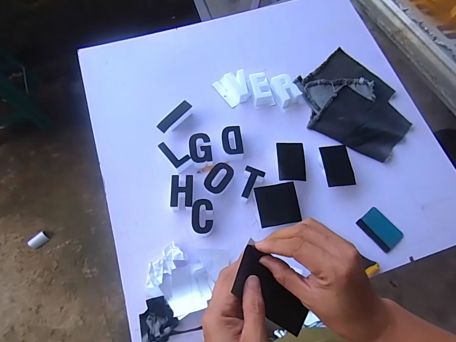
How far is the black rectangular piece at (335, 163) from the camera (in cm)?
76.6
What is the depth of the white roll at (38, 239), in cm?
139.7
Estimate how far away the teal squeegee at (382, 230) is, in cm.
74.4
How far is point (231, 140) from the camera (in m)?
0.78
